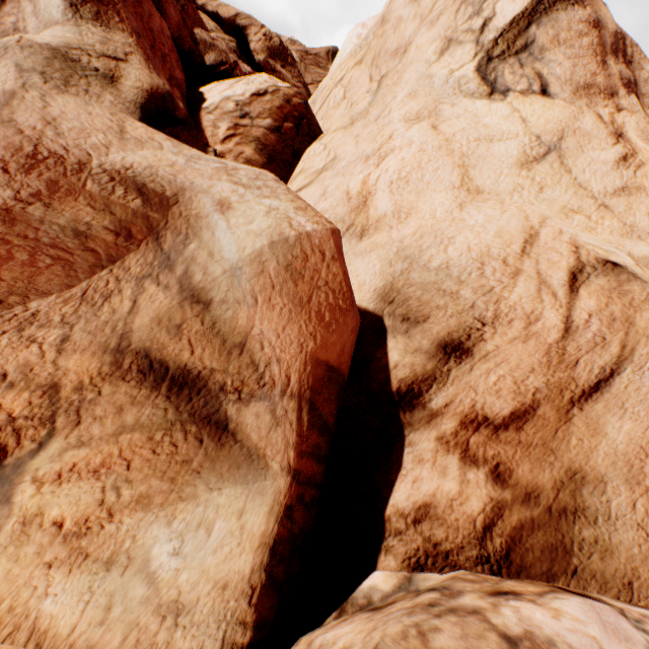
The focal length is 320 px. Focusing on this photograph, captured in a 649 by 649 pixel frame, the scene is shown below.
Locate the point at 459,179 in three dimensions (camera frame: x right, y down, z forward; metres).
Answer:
(2.33, -2.48, 5.58)

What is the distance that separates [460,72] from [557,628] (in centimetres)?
893

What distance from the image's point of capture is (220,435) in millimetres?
3408

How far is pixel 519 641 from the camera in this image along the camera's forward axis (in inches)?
95.0

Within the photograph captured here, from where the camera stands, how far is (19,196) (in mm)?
3625

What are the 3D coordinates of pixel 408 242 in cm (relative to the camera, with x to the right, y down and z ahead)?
(125, -122, 487)

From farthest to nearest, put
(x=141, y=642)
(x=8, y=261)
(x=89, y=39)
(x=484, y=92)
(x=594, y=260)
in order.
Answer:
1. (x=484, y=92)
2. (x=89, y=39)
3. (x=594, y=260)
4. (x=8, y=261)
5. (x=141, y=642)

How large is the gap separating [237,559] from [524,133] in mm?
7800

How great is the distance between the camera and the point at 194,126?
7.03m

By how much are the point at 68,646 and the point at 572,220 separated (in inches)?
312

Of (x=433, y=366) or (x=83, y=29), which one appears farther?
(x=83, y=29)

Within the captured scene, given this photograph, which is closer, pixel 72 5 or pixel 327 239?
pixel 327 239

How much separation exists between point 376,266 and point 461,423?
99.1 inches

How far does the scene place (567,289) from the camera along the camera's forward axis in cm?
416

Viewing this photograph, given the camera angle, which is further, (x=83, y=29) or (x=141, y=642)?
(x=83, y=29)

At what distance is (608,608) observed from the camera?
2.86 m

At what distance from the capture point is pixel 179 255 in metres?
3.67

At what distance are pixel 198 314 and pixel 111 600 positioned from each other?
8.74 feet

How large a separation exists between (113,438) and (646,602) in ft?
19.6

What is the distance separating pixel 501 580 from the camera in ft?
11.1

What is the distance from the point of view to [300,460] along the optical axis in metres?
3.43

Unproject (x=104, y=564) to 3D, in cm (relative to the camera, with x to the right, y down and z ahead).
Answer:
(-199, 218, 295)

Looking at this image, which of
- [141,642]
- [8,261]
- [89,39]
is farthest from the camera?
[89,39]
